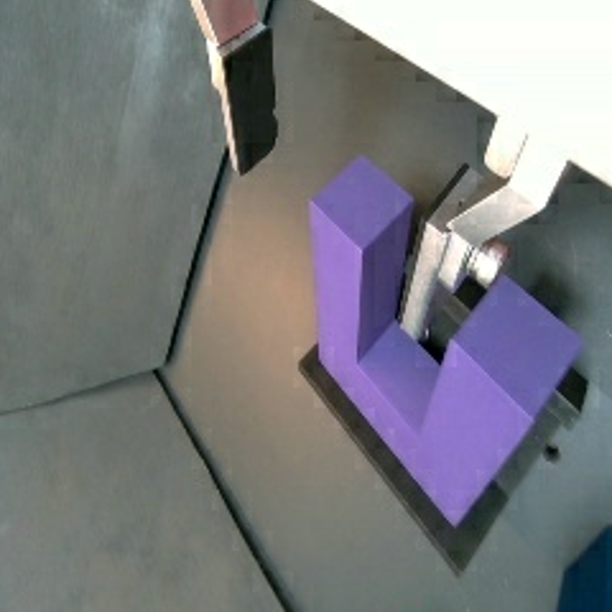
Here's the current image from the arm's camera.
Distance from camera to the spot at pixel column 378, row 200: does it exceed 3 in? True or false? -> true
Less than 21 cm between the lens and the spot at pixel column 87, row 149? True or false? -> false
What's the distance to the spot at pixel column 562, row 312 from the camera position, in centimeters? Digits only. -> 18.9
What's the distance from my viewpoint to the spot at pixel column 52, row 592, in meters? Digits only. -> 0.330
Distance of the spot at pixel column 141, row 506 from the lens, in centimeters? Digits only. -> 35.0
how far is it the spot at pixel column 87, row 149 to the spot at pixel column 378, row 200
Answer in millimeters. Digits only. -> 268
